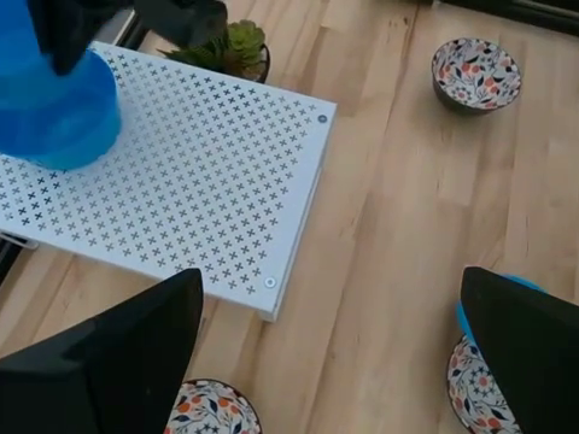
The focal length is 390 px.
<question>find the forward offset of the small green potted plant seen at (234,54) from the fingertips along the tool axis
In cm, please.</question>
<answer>41.7 centimetres ahead.</answer>
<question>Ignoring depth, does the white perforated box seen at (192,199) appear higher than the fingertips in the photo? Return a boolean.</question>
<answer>True.</answer>
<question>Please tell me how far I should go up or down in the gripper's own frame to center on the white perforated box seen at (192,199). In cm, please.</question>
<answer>Move the gripper 4.8 centimetres down.</answer>
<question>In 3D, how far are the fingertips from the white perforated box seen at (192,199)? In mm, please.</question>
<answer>I'd put it at 274 millimetres.</answer>
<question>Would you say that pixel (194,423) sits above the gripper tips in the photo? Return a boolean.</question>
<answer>False.</answer>
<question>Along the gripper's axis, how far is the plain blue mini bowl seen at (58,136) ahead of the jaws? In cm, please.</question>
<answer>22.5 centimetres ahead.</answer>
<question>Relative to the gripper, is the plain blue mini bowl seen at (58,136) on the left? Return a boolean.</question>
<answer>true</answer>
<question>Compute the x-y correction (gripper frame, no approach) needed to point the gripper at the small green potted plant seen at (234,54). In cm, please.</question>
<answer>Go 9.3 centimetres left and 8.4 centimetres up.</answer>
